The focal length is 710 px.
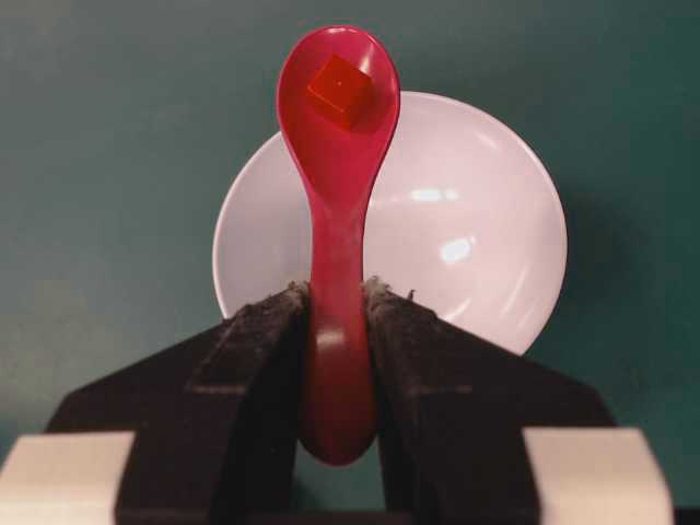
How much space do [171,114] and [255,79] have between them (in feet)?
0.186

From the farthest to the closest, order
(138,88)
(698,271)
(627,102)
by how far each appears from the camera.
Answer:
1. (138,88)
2. (627,102)
3. (698,271)

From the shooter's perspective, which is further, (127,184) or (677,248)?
(127,184)

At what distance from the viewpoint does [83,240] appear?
16.31 inches

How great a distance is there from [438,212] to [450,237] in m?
0.015

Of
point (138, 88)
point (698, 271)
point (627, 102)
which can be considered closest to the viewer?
point (698, 271)

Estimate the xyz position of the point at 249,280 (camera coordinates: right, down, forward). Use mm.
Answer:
(-45, 4, 333)

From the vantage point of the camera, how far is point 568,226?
1.232 feet

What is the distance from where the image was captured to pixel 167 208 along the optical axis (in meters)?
0.415

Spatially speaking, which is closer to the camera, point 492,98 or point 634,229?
point 634,229

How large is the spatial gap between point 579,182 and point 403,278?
0.111 metres

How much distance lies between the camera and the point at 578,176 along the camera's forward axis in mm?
386

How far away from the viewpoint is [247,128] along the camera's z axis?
16.90 inches

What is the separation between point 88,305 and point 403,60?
0.767ft

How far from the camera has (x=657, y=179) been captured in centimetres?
37.8

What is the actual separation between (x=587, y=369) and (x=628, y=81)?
0.563 feet

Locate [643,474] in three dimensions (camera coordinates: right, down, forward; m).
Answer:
(0.028, 0.019, 0.066)

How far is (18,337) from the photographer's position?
395 millimetres

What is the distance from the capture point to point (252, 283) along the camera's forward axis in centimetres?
33.3

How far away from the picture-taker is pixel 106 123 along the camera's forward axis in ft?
1.465

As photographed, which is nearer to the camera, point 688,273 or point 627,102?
point 688,273

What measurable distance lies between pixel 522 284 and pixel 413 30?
199mm

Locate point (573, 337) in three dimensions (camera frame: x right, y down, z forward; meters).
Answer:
(0.113, 0.032, 0.353)
